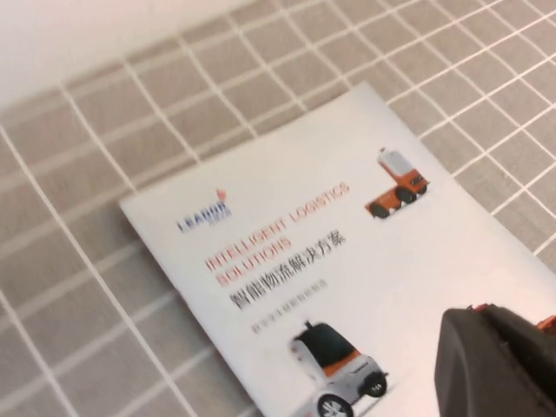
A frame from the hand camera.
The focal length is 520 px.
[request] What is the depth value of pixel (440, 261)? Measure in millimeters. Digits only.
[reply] 370
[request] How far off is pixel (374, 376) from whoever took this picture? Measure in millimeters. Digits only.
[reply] 317
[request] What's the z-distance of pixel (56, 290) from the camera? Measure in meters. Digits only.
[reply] 0.310
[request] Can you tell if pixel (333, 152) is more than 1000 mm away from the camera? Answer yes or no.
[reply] No
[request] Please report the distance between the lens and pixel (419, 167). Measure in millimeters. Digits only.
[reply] 416
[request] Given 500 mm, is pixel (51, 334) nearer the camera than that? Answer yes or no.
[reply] Yes
